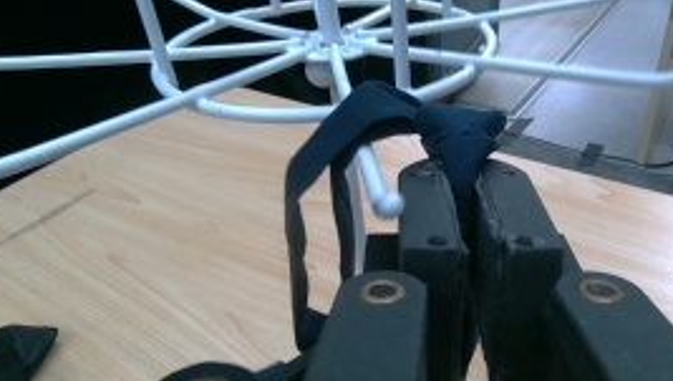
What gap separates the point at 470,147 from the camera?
0.10m

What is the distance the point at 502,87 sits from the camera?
6.161ft

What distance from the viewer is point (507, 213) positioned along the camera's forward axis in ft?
0.27

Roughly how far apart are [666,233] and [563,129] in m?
1.39

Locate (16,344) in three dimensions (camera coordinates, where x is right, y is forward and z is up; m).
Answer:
(-0.181, 0.344, -0.088)

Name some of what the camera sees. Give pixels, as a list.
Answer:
- tie (449, 134)

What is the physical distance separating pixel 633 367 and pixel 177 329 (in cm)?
33.3

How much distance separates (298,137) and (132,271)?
0.19m

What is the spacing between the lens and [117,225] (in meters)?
0.45

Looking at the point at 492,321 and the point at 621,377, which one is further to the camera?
the point at 492,321

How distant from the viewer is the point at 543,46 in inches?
84.01

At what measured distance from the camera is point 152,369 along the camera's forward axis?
0.33 m

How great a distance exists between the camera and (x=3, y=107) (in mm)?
1052

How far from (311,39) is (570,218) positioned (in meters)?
0.29

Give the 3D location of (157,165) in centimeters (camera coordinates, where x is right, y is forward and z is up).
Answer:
(-15.6, 51.3, 2.3)

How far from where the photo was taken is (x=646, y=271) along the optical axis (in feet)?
1.09

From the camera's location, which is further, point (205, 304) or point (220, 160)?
point (220, 160)

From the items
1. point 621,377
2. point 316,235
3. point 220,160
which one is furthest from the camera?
point 220,160
